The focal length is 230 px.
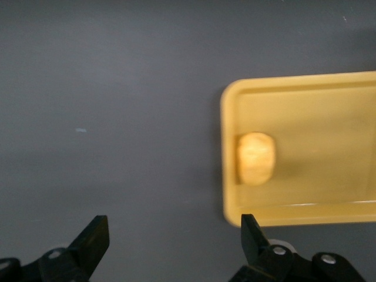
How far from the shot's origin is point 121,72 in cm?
38.7

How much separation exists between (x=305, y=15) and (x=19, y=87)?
496mm

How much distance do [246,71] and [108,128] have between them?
10.28 inches

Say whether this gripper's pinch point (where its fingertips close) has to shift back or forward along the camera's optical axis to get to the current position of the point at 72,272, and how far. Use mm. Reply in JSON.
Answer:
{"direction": "back", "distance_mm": 79}

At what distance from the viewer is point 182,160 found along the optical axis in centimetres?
42.2

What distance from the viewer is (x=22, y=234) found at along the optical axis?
47.0cm

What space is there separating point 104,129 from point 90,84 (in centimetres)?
7.9

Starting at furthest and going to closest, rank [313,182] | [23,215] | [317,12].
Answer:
[23,215] > [313,182] > [317,12]

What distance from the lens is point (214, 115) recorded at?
400 mm

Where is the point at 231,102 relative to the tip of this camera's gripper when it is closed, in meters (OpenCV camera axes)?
(0.078, -0.129, 0.207)

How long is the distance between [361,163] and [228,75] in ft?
0.946

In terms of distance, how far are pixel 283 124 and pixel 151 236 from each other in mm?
334

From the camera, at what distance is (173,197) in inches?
17.34

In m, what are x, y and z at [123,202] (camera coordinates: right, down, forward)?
(-0.130, 0.116, 0.446)

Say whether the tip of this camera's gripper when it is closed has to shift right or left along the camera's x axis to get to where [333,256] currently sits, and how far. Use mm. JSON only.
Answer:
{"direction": "right", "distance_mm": 72}

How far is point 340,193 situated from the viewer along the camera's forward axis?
0.421 meters

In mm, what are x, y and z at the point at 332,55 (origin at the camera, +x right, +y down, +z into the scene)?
(234, -145, 371)

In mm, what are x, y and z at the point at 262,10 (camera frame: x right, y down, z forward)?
(115, -211, 359)

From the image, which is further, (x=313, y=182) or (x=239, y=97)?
(x=313, y=182)

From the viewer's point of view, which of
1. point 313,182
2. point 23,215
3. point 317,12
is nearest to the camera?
point 317,12

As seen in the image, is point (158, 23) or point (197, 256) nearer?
point (158, 23)

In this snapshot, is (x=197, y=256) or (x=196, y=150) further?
(x=197, y=256)

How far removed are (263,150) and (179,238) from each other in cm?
24.9

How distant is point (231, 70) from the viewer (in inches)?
15.02

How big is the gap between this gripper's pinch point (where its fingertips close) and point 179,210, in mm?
291

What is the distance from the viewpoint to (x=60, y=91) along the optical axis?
0.397m

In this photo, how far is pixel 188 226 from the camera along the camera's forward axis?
45.6 cm
